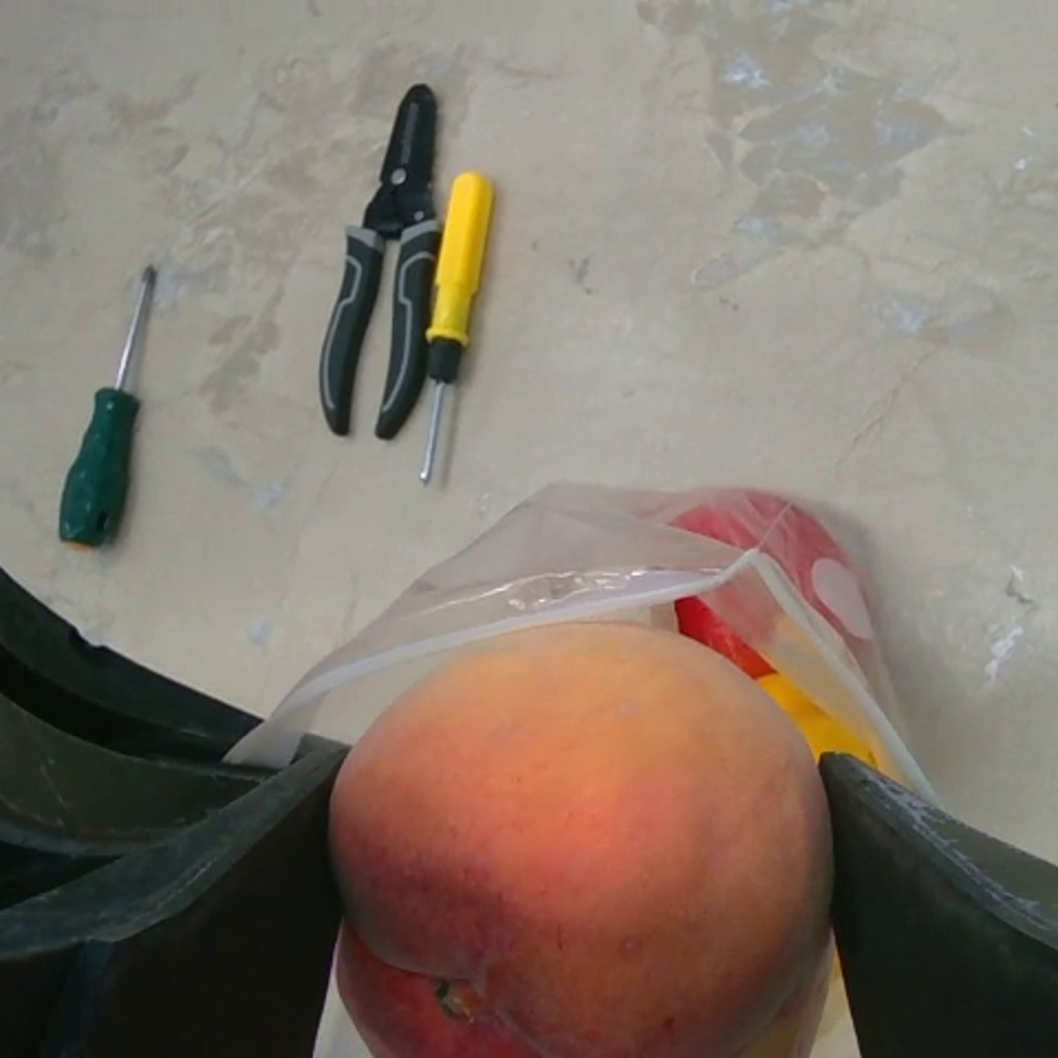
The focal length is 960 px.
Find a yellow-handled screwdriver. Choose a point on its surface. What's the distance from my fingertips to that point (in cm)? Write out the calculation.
Where the fingertips would meet: pixel (587, 777), depth ≈ 14.6 cm
Yellow-handled screwdriver: pixel (472, 197), depth ≈ 43.7 cm
Ahead = object depth - fingertip depth = 43.7 - 14.6 = 29.1 cm
Right of the fingertips ≈ -5.7 cm
Down from the fingertips ≈ -19.3 cm
Straight-line distance = √(ahead² + right² + down²) = √(29.1² + (-5.7)² + (-19.3)²) = 35.4 cm
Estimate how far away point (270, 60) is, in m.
0.521
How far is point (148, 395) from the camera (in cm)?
52.0
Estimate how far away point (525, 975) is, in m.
0.108
